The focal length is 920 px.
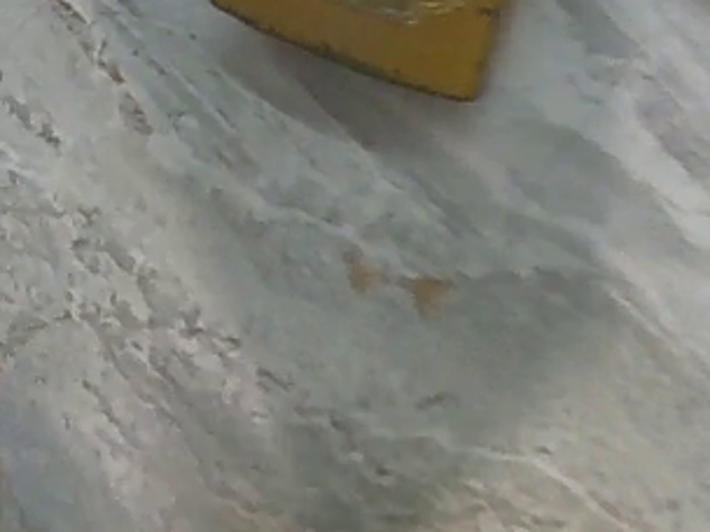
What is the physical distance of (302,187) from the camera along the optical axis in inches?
3.94

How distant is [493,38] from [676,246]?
0.094ft

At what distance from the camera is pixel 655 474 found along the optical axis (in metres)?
0.09

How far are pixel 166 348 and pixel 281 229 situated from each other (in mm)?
19

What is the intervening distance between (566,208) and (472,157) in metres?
0.01

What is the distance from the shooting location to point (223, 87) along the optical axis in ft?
0.33

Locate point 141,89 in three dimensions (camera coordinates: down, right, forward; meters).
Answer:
(-0.020, -0.024, 0.103)

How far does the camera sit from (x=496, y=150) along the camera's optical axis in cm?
9.6

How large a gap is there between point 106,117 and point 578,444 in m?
0.06

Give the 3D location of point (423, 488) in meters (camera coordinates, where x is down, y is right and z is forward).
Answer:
(0.024, 0.007, 0.098)

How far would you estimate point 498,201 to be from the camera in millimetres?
96

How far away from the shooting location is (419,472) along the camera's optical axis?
0.10 meters

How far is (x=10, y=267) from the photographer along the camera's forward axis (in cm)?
10.7

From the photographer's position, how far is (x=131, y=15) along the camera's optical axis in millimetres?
103

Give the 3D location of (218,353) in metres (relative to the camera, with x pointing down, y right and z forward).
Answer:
(0.010, -0.015, 0.102)

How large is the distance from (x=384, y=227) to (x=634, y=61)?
3.1 centimetres

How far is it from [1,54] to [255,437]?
0.177 feet

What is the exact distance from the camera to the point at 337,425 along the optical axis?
0.10 metres
